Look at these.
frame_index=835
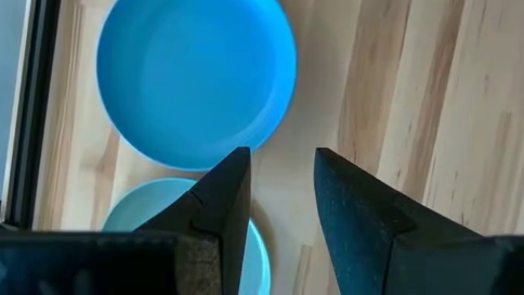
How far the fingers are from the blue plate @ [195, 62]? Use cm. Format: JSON {"result_cm": 26.4}
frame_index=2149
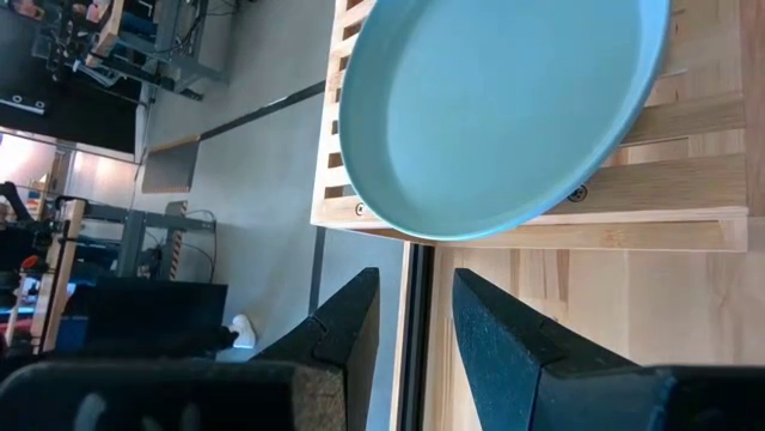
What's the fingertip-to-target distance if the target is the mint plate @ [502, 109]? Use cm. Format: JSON {"result_cm": 12.4}
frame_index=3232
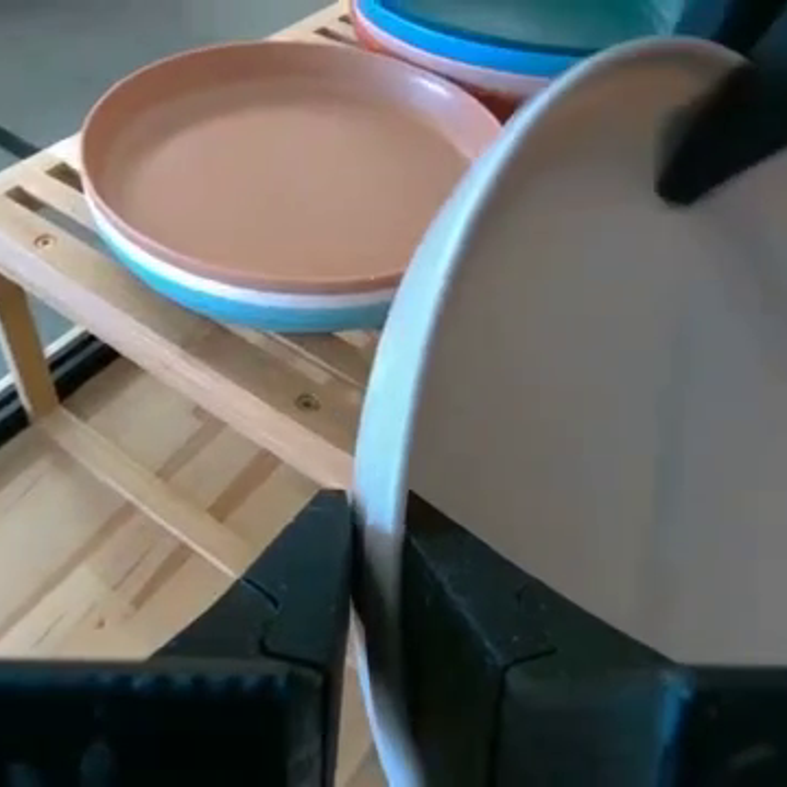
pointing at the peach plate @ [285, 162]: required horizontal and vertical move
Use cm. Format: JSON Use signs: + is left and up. {"left_cm": 2.2, "up_cm": 4.6}
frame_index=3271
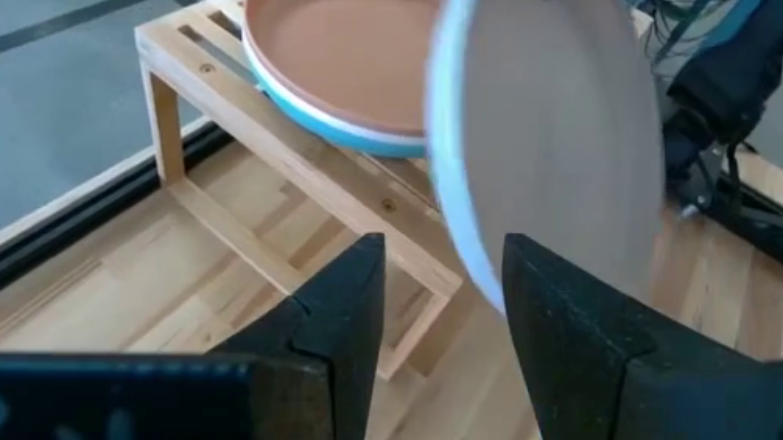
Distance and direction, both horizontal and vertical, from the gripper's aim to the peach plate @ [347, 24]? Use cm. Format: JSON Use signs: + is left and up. {"left_cm": 5.0, "up_cm": 3.1}
